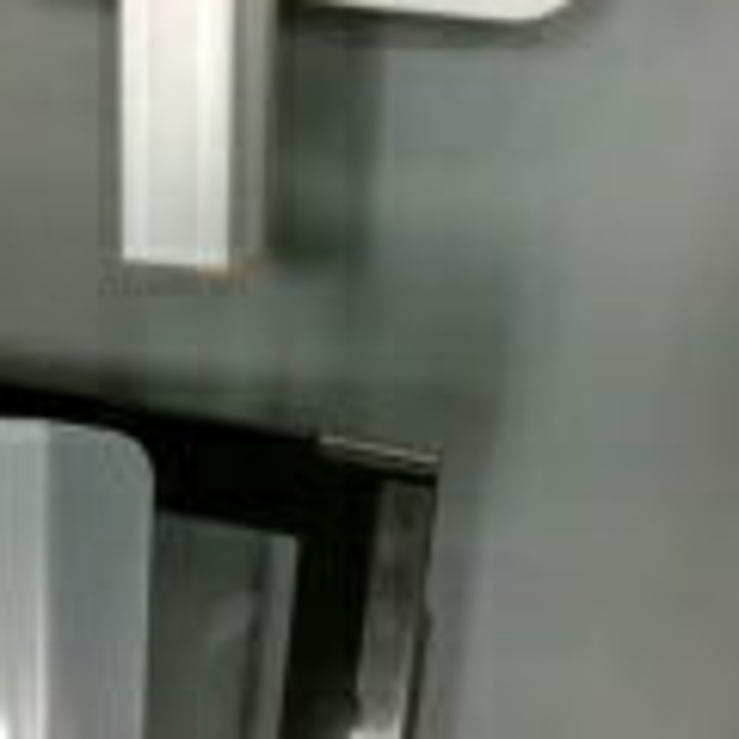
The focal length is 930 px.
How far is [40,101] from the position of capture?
0.789ft

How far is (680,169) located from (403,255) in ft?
0.232

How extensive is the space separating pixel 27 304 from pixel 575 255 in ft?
0.478

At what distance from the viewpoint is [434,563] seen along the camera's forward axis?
0.259m

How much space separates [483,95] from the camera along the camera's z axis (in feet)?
0.751

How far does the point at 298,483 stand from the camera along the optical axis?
8.11 inches

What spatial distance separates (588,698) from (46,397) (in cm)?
16.5

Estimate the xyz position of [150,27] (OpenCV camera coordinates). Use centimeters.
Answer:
(-4.2, -6.3, 16.0)

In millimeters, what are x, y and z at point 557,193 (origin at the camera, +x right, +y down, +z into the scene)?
(39, -51, 233)

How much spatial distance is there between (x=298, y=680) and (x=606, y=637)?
0.296ft

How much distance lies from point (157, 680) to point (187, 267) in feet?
0.360

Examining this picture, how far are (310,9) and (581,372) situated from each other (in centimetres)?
11.2

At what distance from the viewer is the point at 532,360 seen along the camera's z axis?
24.3cm

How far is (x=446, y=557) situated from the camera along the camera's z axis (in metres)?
0.258

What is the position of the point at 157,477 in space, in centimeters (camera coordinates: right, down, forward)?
(-5.5, 1.8, 21.2)

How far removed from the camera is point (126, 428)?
0.693ft

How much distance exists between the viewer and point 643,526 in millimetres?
250

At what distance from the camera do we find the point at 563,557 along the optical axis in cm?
25.4
